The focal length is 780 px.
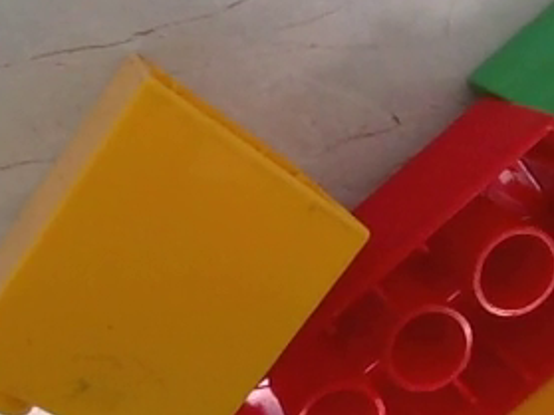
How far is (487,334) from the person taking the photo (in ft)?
0.39

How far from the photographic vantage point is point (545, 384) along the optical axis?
0.367 ft

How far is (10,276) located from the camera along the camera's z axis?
0.273 feet

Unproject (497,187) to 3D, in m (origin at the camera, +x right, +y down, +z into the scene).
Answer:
(0.032, -0.003, 0.113)

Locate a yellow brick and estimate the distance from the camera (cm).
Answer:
[159, 265], 8.5 cm

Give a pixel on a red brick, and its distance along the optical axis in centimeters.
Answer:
(435,338), 11.3 centimeters

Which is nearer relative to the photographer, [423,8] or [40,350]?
[40,350]

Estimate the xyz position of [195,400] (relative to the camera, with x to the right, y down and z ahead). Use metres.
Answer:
(-0.010, 0.023, 0.091)

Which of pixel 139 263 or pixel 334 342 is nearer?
pixel 139 263

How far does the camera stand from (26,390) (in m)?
0.09

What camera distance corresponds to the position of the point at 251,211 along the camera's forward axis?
8.6cm

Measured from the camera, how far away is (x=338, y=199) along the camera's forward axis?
0.12m

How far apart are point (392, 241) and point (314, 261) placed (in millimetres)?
23

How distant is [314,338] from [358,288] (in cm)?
1.1

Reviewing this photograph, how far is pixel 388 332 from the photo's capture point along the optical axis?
4.27 inches

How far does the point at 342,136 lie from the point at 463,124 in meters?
0.02

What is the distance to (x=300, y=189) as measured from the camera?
8.7 centimetres

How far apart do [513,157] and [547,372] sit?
32 millimetres
